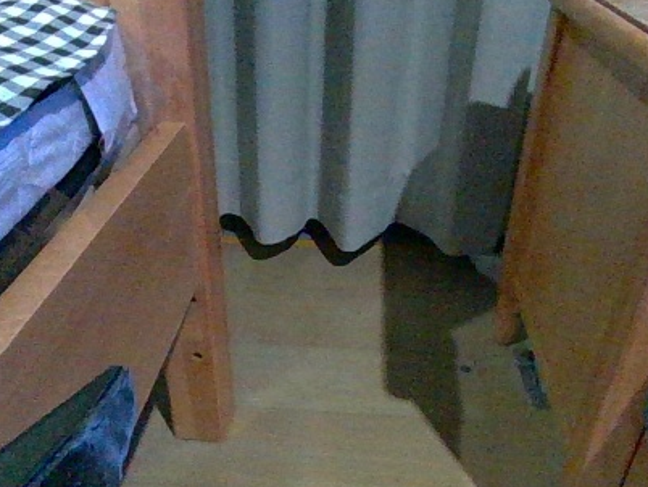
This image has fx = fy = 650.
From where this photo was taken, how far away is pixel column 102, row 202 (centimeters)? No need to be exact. Roughly 40 cm.
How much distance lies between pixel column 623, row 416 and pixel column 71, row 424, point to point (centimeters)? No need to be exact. Roughly 50 cm.
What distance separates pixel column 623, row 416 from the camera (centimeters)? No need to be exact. Roughly 49 cm.
